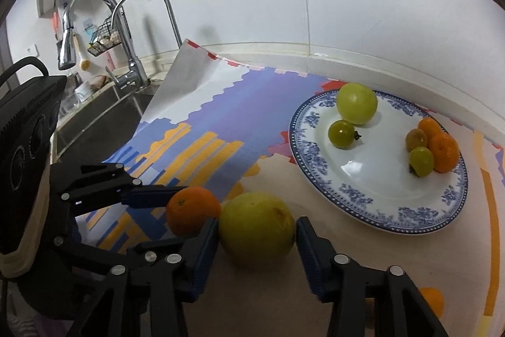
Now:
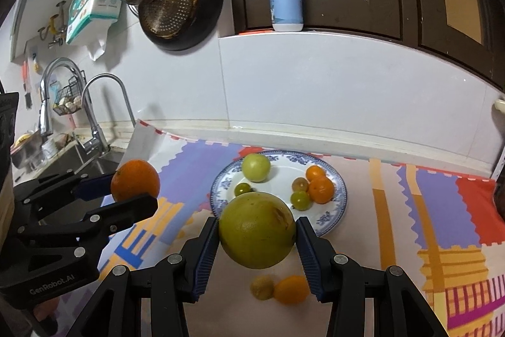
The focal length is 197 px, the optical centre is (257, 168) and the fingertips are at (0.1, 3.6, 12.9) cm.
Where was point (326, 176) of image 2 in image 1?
[447, 136]
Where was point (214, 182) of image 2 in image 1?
[296, 116]
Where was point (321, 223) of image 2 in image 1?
[448, 201]
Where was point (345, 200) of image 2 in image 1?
[465, 174]
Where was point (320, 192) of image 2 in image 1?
[448, 155]
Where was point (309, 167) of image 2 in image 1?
[421, 119]
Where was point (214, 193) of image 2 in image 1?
[296, 130]
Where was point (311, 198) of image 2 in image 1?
[435, 162]
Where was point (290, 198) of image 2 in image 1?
[409, 156]
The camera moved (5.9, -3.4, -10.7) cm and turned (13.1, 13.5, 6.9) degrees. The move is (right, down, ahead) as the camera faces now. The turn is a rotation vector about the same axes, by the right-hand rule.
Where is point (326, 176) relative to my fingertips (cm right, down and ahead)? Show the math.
Same point in image 1: (447, 136)
Lens distortion: too large to triangulate
Depth ≈ 30.7 cm
Right of the camera ≈ 11.2 cm
Down from the camera ≈ 1.4 cm
Offset = (right, down, depth) - fingertips = (11.2, 1.4, 30.7) - (0.1, 3.6, 12.9) = (11.1, -2.2, 17.8) cm
If I closed now, would that point be between the fingertips? no
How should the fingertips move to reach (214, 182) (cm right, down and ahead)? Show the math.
Same point in image 1: (296, 116)
Lens distortion: small
Without the rotation = (296, 116) rotated by (-13.1, -13.5, -6.9) degrees = (245, 161)
Disparity in x = 245 - 214 = 31 px
Pixels from centre = 245 - 257 = -12 px
Depth = (focal length × move right - pixels from centre × move ahead) / disparity = (197 × 5.9 - (-12) × (-10.7)) / 31 = (1162.3 - 128.4) / 31 = 1033.9 / 31 = 33.4 cm
Right of the camera ≈ -7.3 cm
Down from the camera ≈ 2.5 cm
Offset = (right, down, depth) - fingertips = (-7.3, 2.5, 33.4) - (0.1, 3.6, 12.9) = (-7.4, -1.1, 20.5) cm
If I closed now, would that point be between the fingertips? no
